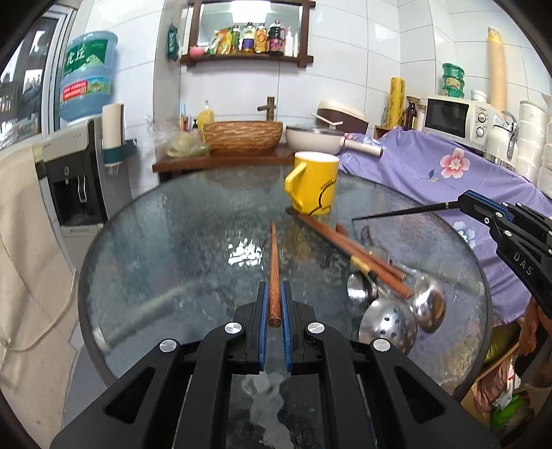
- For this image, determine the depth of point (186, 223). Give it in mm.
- 344 mm
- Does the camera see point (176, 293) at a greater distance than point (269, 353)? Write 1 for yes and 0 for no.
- 1
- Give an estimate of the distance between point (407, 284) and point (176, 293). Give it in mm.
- 247 mm
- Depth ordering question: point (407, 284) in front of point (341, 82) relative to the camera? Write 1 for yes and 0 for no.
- 1
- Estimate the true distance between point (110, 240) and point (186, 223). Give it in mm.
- 148 mm
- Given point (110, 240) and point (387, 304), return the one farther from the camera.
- Point (110, 240)
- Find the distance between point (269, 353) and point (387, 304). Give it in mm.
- 110 mm
